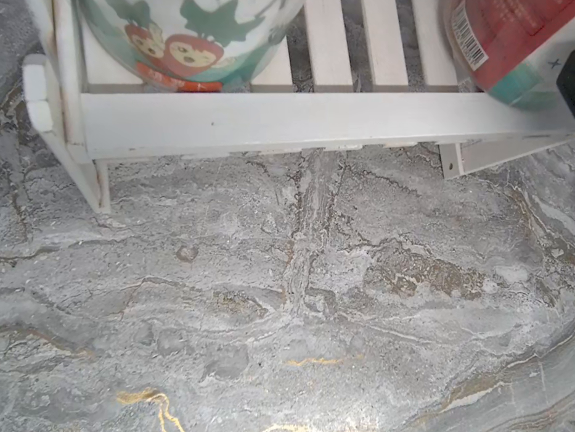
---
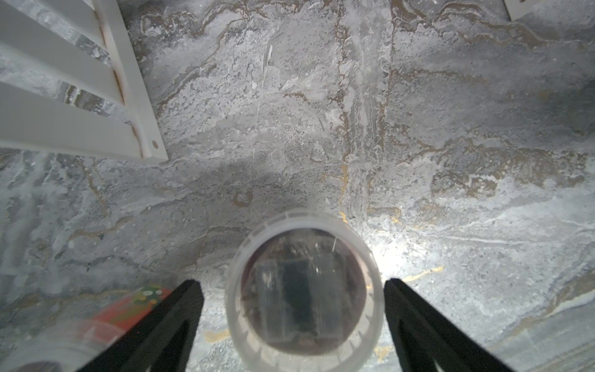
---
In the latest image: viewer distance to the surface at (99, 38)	5.0 inches.
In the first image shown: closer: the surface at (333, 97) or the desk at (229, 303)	The surface at (333, 97).
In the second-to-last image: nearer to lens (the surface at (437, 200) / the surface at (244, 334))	The surface at (244, 334).
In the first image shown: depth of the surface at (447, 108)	7.8 inches.
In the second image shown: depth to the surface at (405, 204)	6.0 inches.
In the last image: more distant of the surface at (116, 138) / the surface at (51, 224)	The surface at (51, 224).
